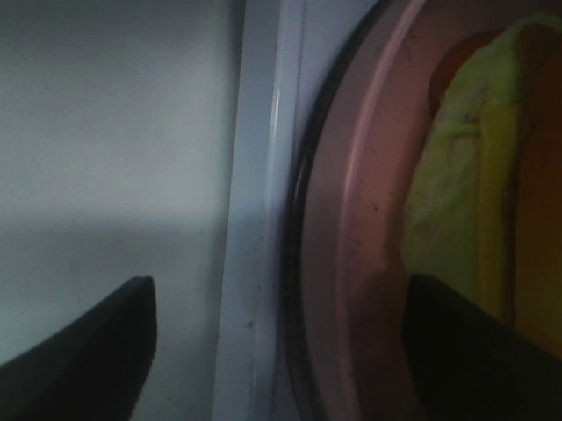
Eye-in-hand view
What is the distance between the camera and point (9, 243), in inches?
5.6 inches
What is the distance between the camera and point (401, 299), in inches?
5.7 inches
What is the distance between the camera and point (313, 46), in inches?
5.6 inches
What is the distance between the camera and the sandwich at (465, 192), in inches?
5.3 inches
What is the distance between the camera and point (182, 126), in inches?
6.6 inches
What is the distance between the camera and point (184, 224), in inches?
6.7 inches
